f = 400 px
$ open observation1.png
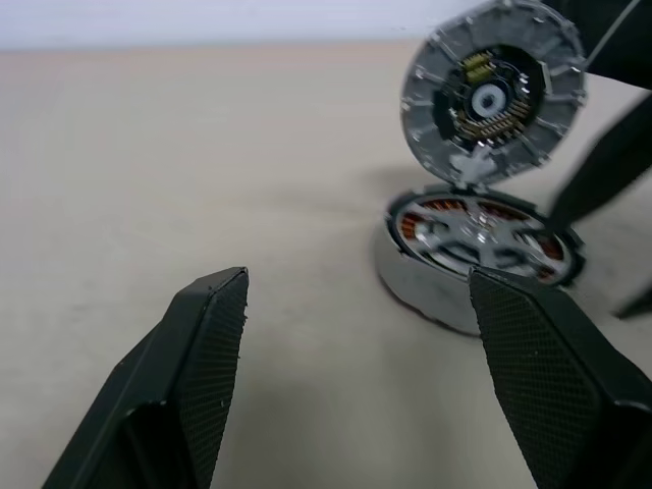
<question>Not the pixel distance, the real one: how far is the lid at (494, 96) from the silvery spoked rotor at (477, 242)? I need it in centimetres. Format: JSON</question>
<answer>{"result_cm": 7.6}</answer>
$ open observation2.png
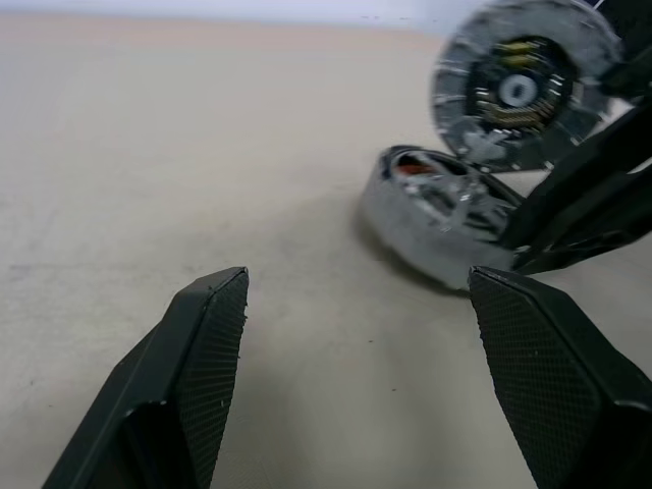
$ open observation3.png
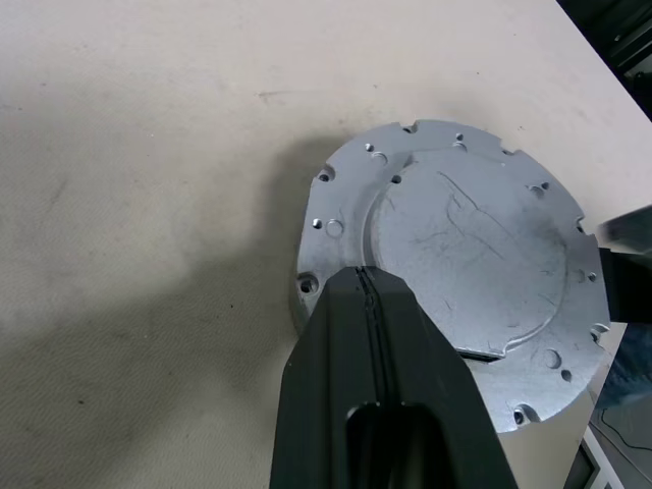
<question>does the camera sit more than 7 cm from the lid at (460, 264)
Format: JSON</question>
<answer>{"result": true}</answer>
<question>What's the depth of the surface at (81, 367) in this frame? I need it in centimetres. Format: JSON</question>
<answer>{"result_cm": 9.3}</answer>
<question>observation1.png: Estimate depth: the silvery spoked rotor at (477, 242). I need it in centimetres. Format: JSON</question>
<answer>{"result_cm": 18.8}</answer>
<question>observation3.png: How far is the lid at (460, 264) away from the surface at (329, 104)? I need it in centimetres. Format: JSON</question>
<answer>{"result_cm": 9.8}</answer>
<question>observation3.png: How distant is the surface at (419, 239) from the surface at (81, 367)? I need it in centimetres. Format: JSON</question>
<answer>{"result_cm": 9.1}</answer>
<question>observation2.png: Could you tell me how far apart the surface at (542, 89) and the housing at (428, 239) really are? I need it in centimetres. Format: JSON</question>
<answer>{"result_cm": 7.6}</answer>
